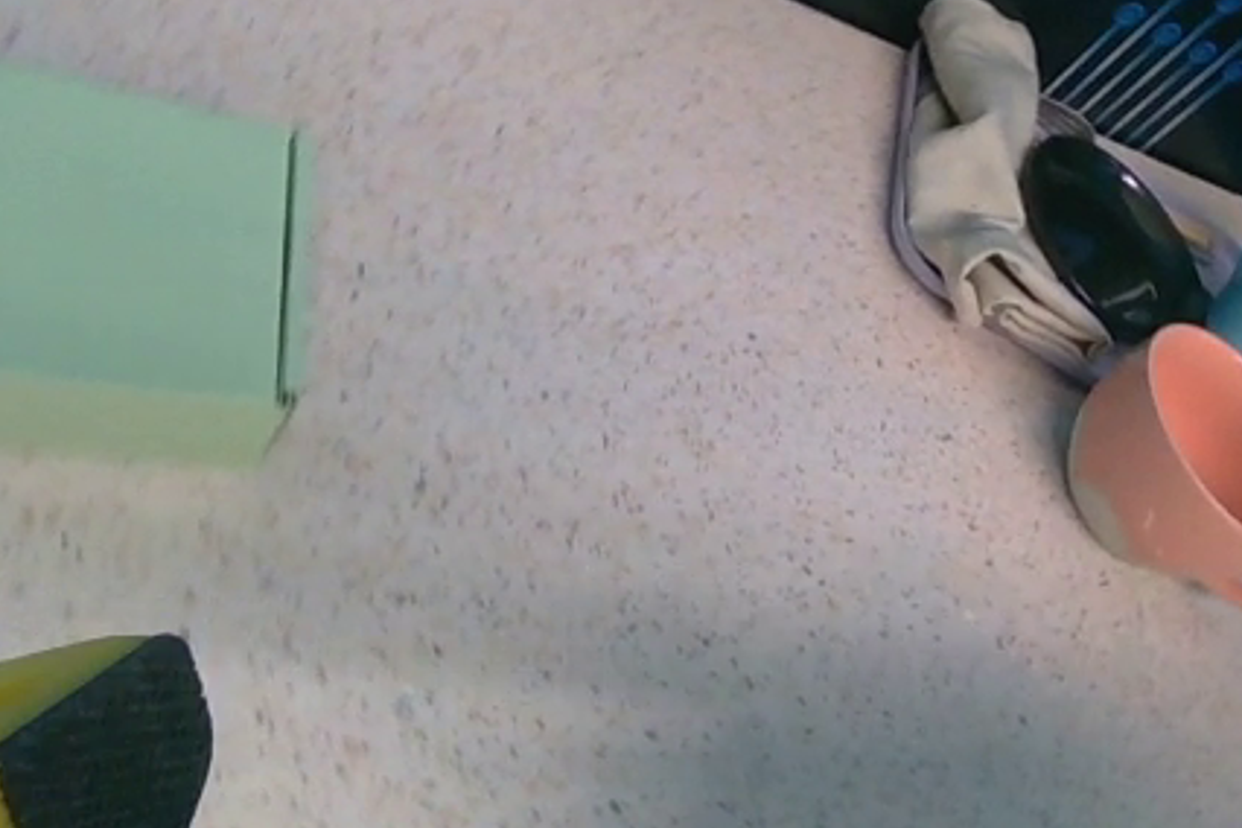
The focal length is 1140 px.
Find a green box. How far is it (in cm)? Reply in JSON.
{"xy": [53, 263], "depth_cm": 30.3}
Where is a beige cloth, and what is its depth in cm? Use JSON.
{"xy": [975, 126], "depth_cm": 59.7}
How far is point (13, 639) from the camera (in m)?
0.29
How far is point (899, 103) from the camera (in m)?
0.67
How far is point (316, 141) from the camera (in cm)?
42.5
